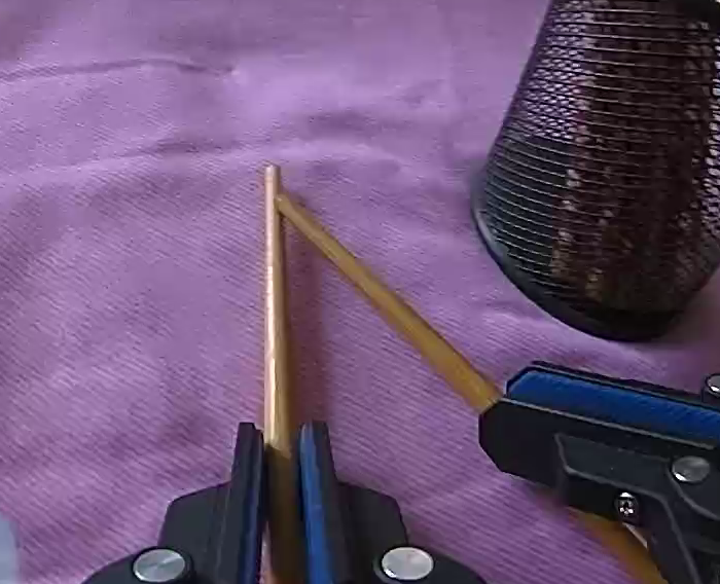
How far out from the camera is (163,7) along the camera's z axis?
213mm

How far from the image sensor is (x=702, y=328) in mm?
178

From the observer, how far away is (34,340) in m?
0.129

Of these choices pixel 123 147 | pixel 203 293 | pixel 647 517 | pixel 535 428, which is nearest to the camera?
pixel 647 517

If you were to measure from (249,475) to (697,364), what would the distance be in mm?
138

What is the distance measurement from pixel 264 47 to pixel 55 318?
131 mm

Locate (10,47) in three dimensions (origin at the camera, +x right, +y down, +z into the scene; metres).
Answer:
(-0.121, -0.087, 0.186)

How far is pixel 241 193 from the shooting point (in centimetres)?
17.0

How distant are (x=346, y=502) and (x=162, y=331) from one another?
0.209 ft

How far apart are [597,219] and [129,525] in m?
0.127

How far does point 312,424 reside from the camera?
116mm

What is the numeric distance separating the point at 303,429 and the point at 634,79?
0.330ft

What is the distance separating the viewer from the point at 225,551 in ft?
0.267

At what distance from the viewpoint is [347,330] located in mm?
150

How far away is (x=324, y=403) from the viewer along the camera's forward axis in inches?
5.39

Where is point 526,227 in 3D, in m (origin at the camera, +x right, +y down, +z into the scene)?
(0.045, -0.017, 0.167)

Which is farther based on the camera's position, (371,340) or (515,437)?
(371,340)

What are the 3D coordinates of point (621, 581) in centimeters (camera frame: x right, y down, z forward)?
(6.1, 6.5, 12.5)

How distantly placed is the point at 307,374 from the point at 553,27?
0.338 feet

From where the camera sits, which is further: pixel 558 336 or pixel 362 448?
pixel 558 336

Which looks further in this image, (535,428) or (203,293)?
(203,293)

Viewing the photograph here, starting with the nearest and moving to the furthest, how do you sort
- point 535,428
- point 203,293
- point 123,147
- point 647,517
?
point 647,517 → point 535,428 → point 203,293 → point 123,147

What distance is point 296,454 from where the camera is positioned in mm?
120
